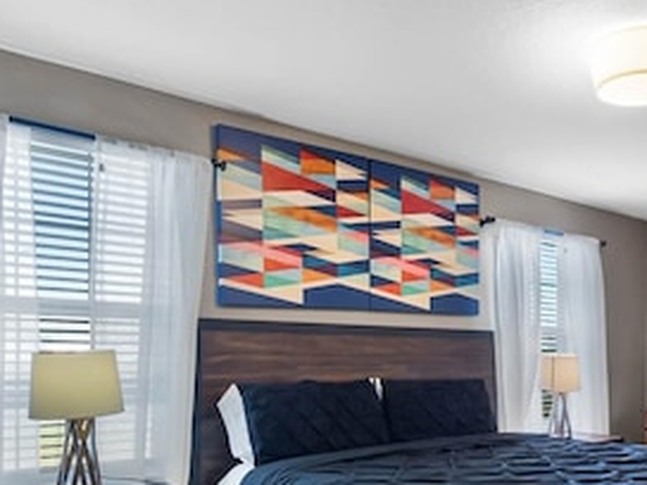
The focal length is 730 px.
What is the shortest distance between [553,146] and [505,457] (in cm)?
201

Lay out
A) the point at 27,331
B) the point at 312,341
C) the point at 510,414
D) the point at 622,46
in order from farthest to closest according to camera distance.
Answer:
the point at 510,414
the point at 312,341
the point at 27,331
the point at 622,46

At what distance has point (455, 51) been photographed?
10.4 feet

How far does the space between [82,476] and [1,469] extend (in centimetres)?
36

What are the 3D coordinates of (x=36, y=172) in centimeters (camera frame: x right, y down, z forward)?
(-119, -27, 358)

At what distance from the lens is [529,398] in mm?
5065

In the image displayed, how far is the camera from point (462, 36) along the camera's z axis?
3027mm

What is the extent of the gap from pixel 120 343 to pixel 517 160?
105 inches

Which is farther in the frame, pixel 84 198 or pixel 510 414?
pixel 510 414

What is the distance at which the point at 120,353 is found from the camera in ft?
11.9

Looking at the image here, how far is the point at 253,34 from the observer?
3205mm

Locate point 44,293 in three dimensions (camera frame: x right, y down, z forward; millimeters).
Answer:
(-1165, 246, 3484)

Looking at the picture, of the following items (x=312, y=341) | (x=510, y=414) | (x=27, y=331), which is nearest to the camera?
(x=27, y=331)

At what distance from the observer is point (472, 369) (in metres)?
4.83

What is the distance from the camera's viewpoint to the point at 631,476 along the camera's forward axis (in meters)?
2.74

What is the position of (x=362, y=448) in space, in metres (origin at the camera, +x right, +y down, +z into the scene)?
(0.20, 1.06, 3.68)

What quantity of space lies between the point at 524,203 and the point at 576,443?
2.17 m

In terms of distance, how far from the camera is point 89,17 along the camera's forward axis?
10.5 ft

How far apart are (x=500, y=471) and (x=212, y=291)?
1.79 metres

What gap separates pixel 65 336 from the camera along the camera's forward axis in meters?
3.51

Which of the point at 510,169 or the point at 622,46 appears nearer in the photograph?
the point at 622,46

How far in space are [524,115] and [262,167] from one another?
145 cm

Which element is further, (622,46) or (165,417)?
(165,417)
